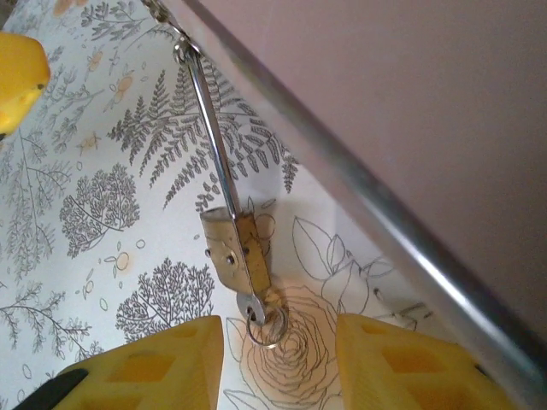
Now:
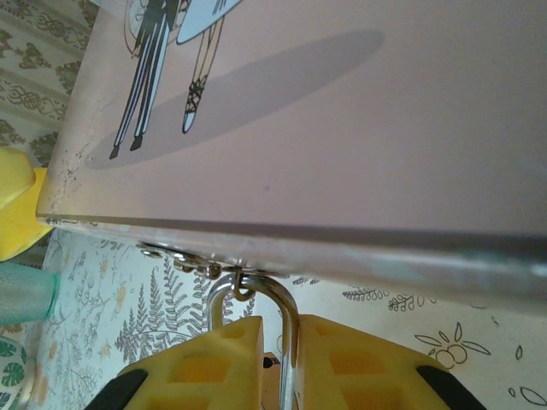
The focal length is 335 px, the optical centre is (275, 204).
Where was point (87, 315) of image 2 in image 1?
[61, 111]
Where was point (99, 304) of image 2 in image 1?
[83, 98]
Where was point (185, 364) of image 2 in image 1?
on the gripper
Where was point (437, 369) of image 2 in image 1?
on the gripper
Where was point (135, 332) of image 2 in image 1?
[145, 120]
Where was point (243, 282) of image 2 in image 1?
moved
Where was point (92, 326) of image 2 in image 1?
[69, 121]
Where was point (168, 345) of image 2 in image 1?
[203, 127]
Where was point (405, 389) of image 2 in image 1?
on the gripper
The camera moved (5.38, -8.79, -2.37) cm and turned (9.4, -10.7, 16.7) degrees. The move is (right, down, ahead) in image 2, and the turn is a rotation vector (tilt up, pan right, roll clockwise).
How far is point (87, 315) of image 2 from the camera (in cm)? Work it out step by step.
Match in image 1: (61, 111)
Lens distortion: small
Without the rotation = (61, 111) rotated by (-9.4, 10.7, -16.7) degrees = (135, 223)
Parallax in y = 223 - 315 = -92 px
Pixels from centre = 223 - 204 = 19 px
Depth = (focal length * move down - pixels from centre * move ahead) / parallax = (335 * (-8.79) - 19 * (-2.37)) / (-92) = (-2944.65 - (-45.03)) / (-92) = -2899.62 / (-92) = 31.5 cm
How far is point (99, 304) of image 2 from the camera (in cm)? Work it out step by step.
Match in image 1: (83, 98)
Lens distortion: small
Without the rotation = (83, 98) rotated by (-9.4, 10.7, -16.7) degrees = (150, 206)
Parallax in y = 206 - 304 = -98 px
Pixels from centre = 206 - 204 = 2 px
Depth = (focal length * move down - pixels from centre * move ahead) / parallax = (335 * (-8.79) - 2 * (-2.37)) / (-98) = (-2944.65 - (-4.74)) / (-98) = -2939.91 / (-98) = 30.0 cm
